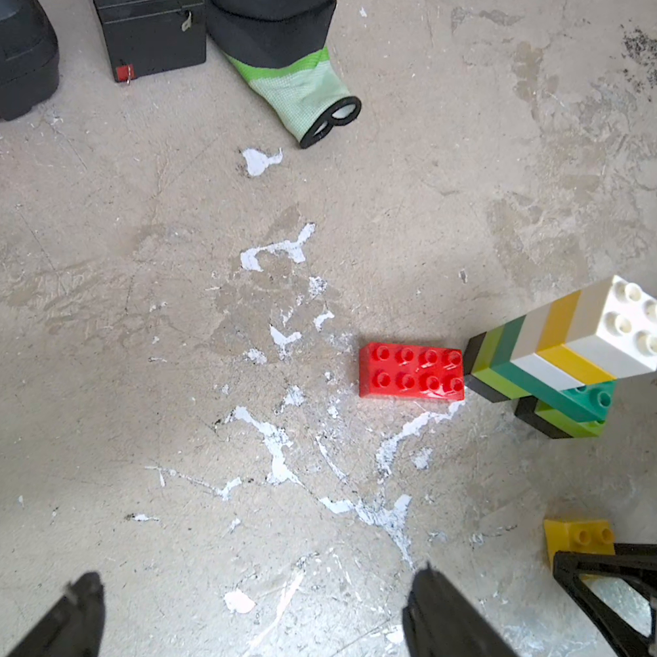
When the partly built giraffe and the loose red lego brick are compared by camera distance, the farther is the loose red lego brick.
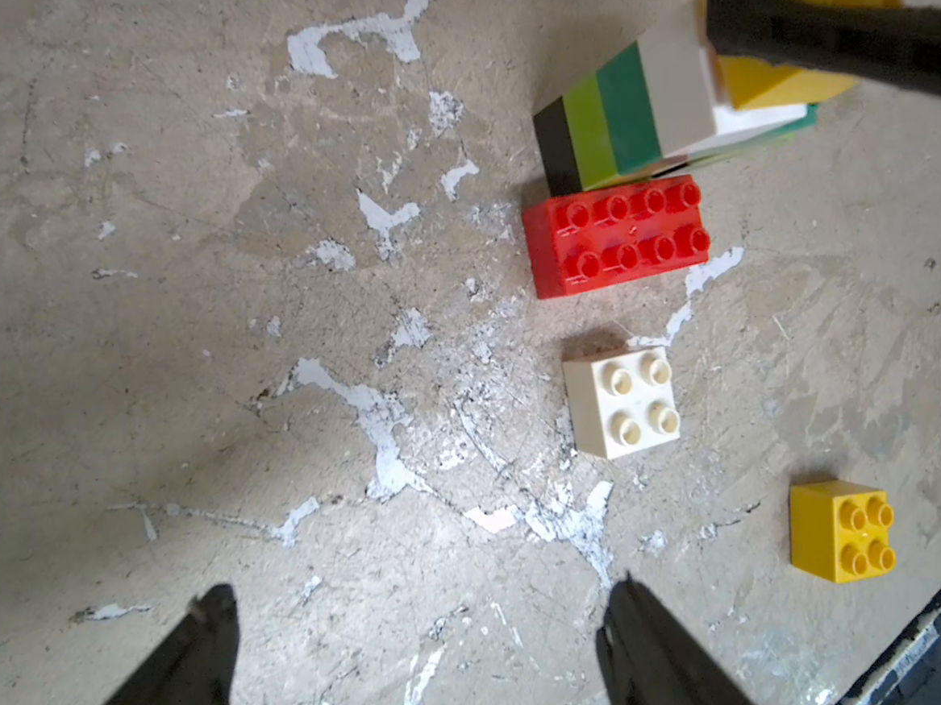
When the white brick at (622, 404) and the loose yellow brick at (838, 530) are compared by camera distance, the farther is the loose yellow brick.
